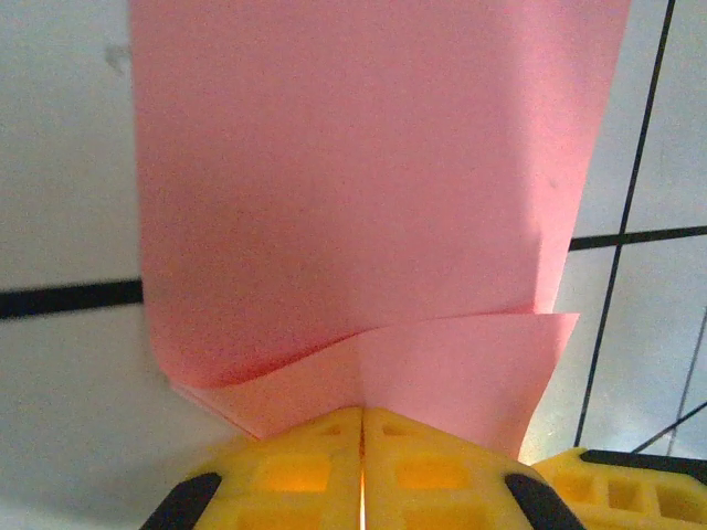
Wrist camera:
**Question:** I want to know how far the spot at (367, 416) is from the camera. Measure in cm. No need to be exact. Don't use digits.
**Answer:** eight centimetres

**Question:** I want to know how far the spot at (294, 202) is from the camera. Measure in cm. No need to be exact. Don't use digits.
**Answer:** seven centimetres

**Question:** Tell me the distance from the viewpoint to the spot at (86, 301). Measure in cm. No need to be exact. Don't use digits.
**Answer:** six centimetres

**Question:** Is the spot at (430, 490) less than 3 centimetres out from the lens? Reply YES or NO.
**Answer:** NO

